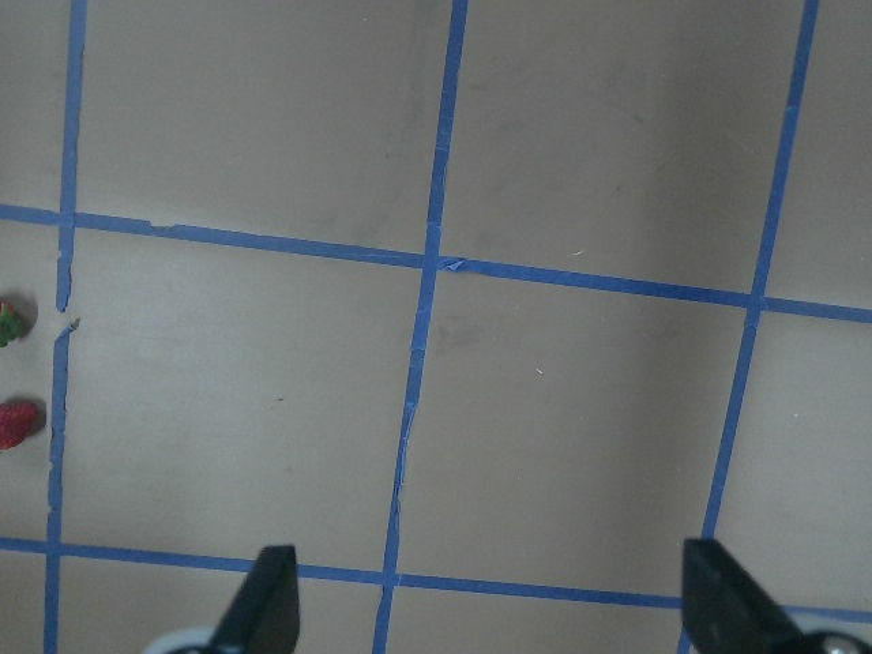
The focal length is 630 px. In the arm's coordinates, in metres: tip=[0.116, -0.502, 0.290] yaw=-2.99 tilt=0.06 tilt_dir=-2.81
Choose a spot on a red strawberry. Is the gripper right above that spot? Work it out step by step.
Red strawberry: pixel (19, 416)
Where the gripper would land: (434, 372)
Error right in the image ≈ -0.281 m
Error up in the image ≈ -0.018 m
Image right, in the arm's axes = (cos(yaw), sin(yaw)) = (cos(-2.99), sin(-2.99)) = (-0.989, -0.151)
Image up, in the arm's axes = (-sin(yaw), cos(yaw)) = (0.151, -0.989)
Move = error right * image right + error up * image up = -0.281 * (-0.989, -0.151) + (-0.018) * (0.151, -0.989) = (0.275, 0.060) m
Target = tip + move = (0.116, -0.502) + (0.275, 0.060) = (0.391, -0.442) m
Distance to move = sqrt(0.275^2 + 0.060^2) = 0.281 m
Lined up (within 0.02 m)? 0.281 >= 0.02, so no
